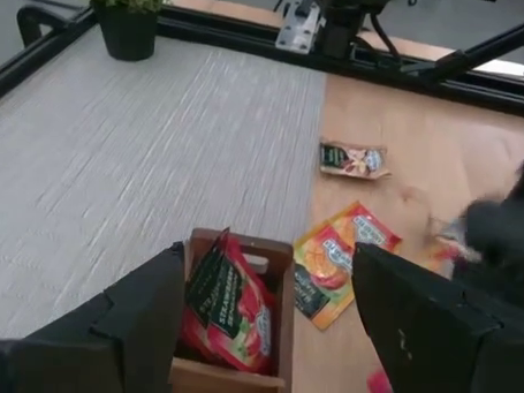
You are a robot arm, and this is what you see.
<question>Would pulling the orange sachet @ (338, 261) toward the red sachet @ (228, 307) mean dragging it to the right in the image?
[1] no
[2] yes</question>
<answer>1</answer>
<question>Which of the red sachet @ (228, 307) or the orange sachet @ (338, 261) does not have the other one to its left, from the camera's view?
[1] the orange sachet
[2] the red sachet</question>
<answer>2</answer>
